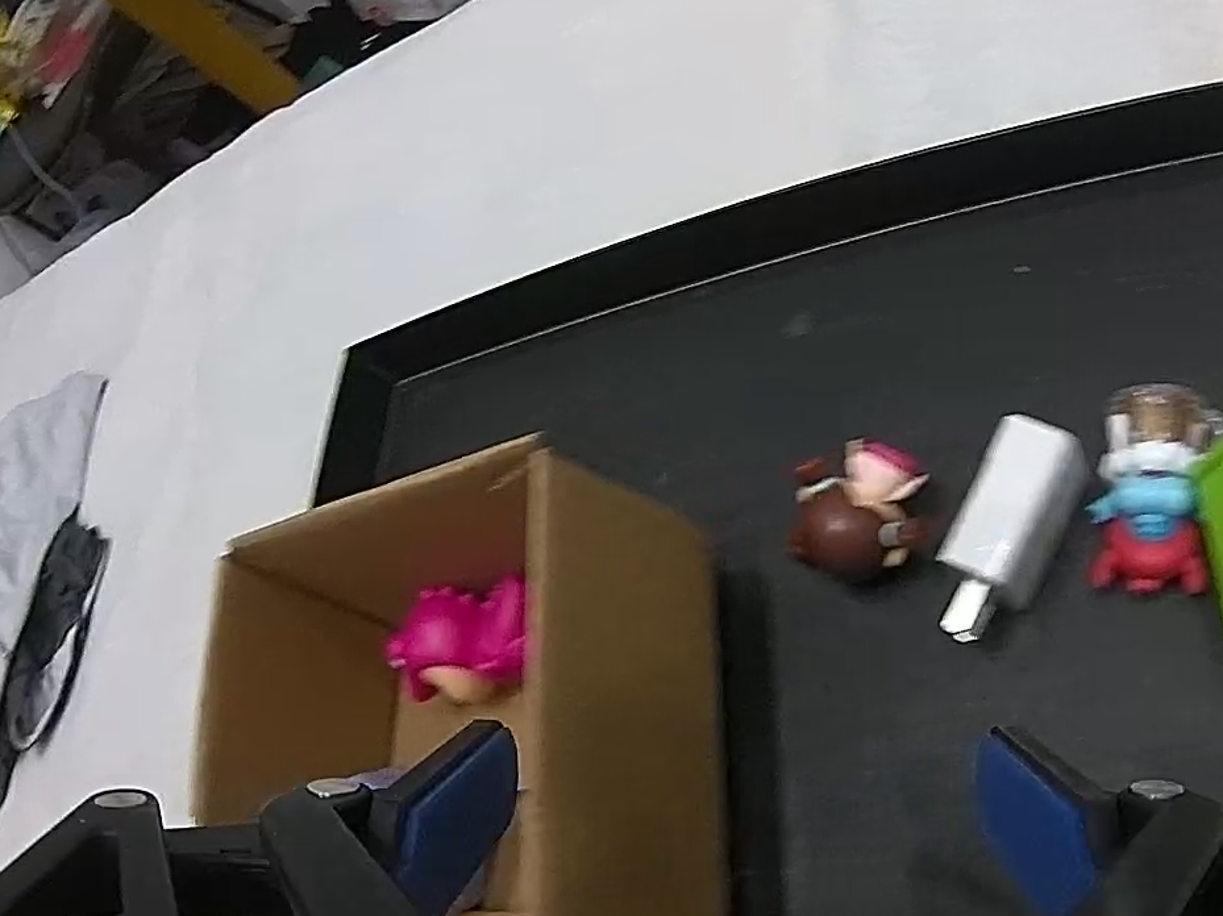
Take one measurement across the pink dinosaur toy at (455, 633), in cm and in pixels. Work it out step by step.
Physical size ≈ 4.0 cm
Opposite edges: (455, 587), (455, 702)
Size in the image = 702 - 587 = 115 px
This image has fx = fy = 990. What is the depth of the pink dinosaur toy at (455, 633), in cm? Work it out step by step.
Depth = focal length × physical size / size in the image = 990 × 4.0 / 115 = 34.4 cm
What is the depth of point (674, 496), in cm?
35.2
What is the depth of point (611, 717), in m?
0.244
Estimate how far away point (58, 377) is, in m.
0.702
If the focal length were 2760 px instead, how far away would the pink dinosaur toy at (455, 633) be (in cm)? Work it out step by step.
Depth = focal length × physical size / size in the image = 2760 × 4.0 / 115 = 96.0 cm
